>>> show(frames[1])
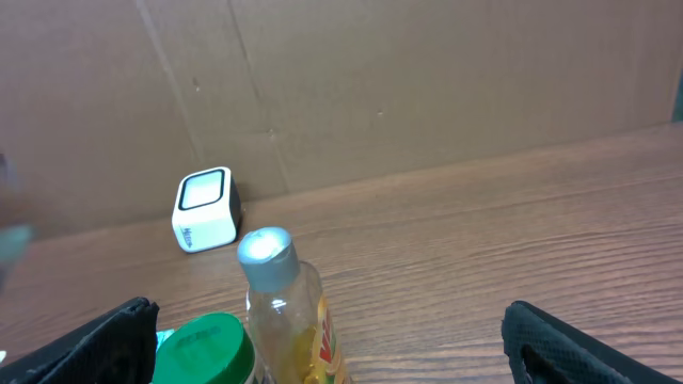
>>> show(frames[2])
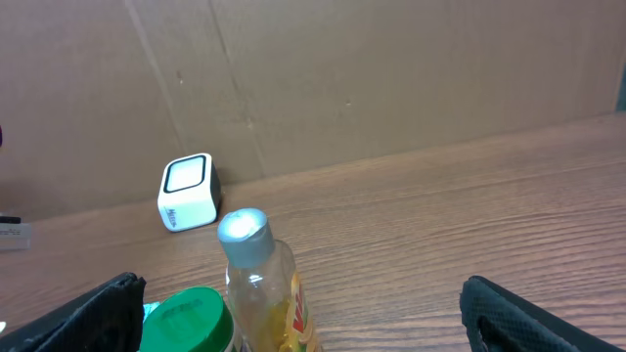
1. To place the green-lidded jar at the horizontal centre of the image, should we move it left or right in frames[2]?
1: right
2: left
1
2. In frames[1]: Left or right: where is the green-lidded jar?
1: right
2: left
2
